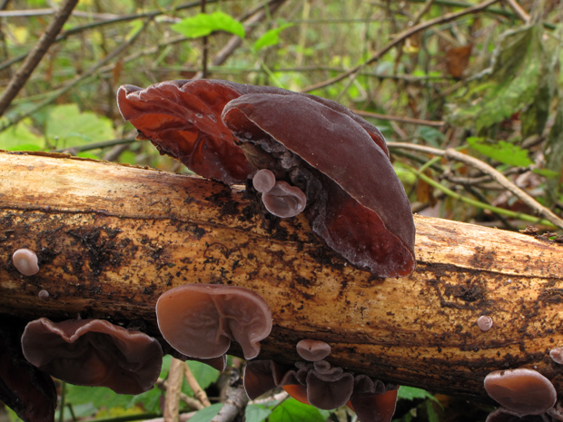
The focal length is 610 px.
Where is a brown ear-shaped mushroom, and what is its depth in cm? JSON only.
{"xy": [332, 177], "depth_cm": 16.5}
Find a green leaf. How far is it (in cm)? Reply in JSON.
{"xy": [209, 24], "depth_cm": 31.0}
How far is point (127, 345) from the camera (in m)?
0.181
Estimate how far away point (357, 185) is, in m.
0.166
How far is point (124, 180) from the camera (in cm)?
20.0
